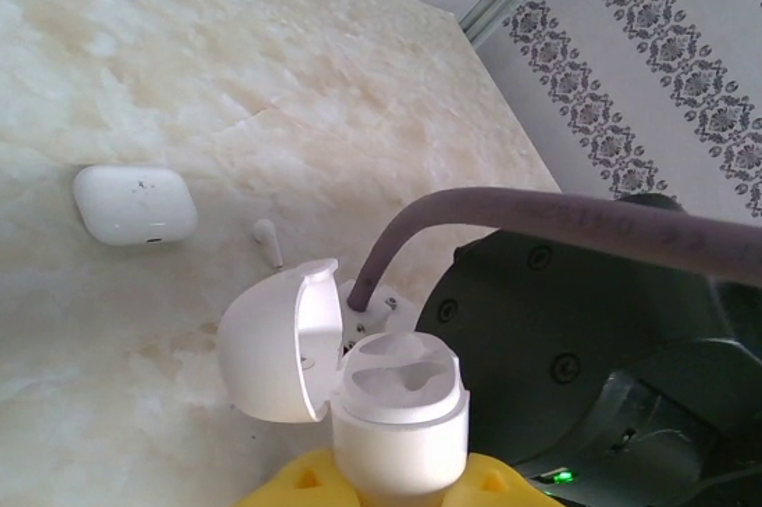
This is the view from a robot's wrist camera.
The camera sees the closed case at a depth of 27.9 cm.
Width-wise, the closed case comes in at 5.8 cm.
